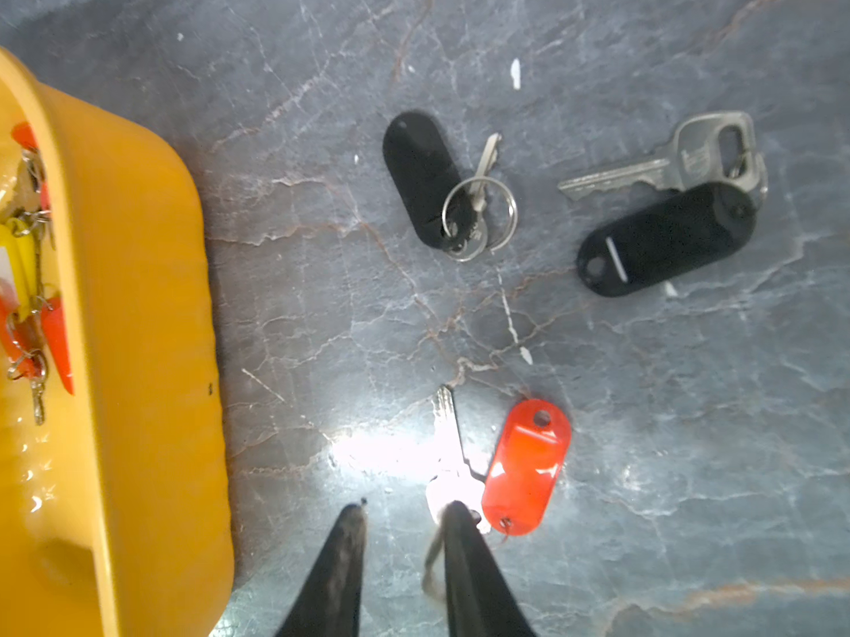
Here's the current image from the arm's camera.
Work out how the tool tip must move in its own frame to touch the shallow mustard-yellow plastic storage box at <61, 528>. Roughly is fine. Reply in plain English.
The three-part move needed to put the fingertips on the shallow mustard-yellow plastic storage box is 197 millimetres to the left, 123 millimetres down and 76 millimetres forward.
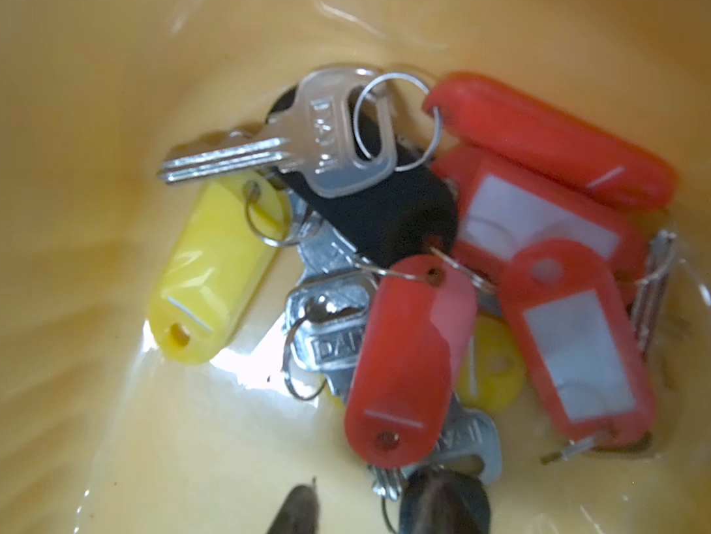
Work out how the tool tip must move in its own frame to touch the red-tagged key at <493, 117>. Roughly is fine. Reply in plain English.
The three-part move needed to put the fingertips on the red-tagged key at <493, 117> is 24 millimetres to the right, 69 millimetres up and 30 millimetres forward.
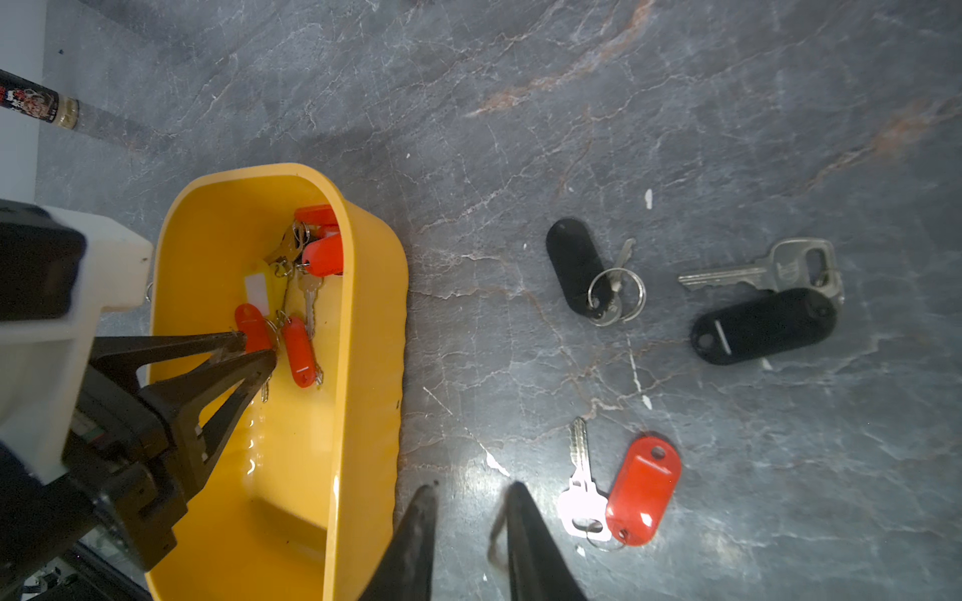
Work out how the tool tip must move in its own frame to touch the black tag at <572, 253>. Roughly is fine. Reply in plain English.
The three-part move needed to put the fingertips on the black tag at <572, 253> is 50 millimetres to the right, 31 millimetres up and 100 millimetres forward.
